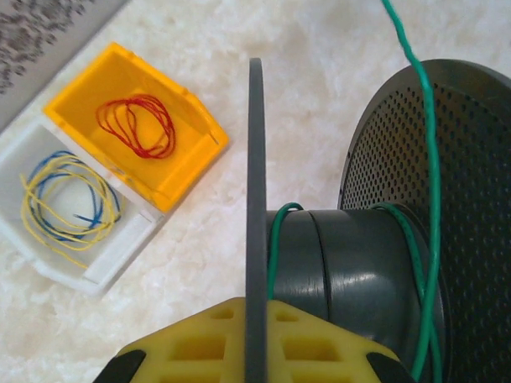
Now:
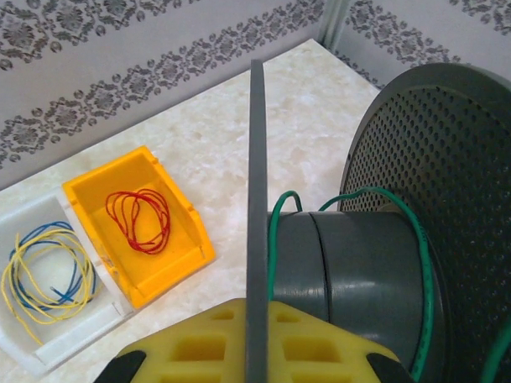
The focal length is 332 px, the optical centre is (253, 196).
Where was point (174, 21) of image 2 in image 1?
out of view
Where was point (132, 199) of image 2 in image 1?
[124, 109]
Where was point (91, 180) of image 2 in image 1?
[71, 96]
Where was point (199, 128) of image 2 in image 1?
[170, 12]
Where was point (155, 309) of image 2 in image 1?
[185, 210]
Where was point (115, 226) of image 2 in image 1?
[116, 140]
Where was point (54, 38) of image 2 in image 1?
out of view
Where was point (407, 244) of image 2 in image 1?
moved
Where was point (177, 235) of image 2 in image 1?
[183, 132]
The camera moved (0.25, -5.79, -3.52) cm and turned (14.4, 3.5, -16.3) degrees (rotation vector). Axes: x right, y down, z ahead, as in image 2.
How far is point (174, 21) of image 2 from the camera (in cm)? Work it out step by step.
In image 1: out of view, so can't triangulate
Estimated depth ≈ 49.3 cm
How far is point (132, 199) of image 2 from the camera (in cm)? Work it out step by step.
In image 1: (124, 109)
Lens distortion: small
Corrected for the turn = (124, 109) rotated by (-14.4, -3.5, 16.3) degrees = (124, 158)
Parallax in y = 158 − 199 = -41 px
Pixels from centre = 158 − 196 = -38 px
Depth = (focal length × move down − pixels from centre × move ahead) ÷ parallax = (332 × (-5.79) − (-38) × (-3.52)) ÷ (-41) = (-1922.28 − 133.76) ÷ (-41) = -2056.04 ÷ (-41) = 50.1 cm
